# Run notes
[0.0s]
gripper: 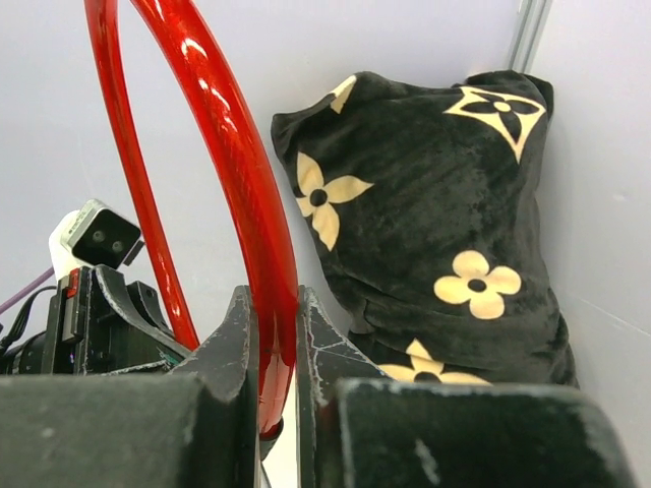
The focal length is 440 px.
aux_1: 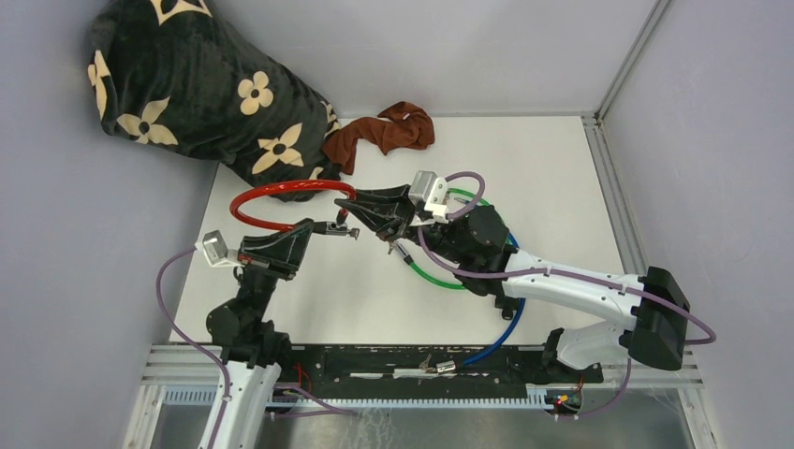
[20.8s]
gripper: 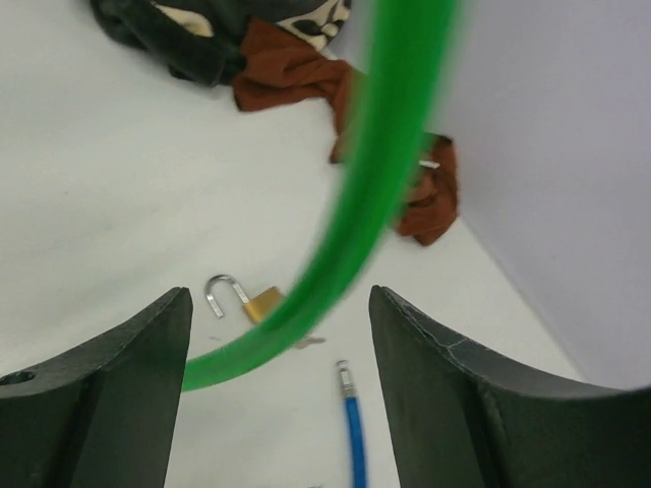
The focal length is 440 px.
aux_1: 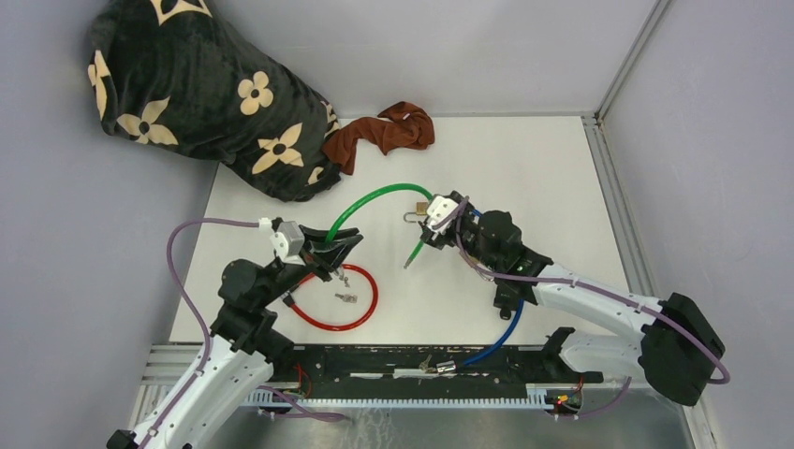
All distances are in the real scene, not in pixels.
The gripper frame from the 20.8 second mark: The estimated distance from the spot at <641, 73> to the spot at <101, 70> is 54 cm.
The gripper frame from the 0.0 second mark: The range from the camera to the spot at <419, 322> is 60 cm.
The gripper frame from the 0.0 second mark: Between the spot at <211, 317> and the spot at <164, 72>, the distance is 39 cm.
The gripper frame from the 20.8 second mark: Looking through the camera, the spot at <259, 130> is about 48 cm away.
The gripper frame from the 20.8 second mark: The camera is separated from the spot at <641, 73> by 47 cm.
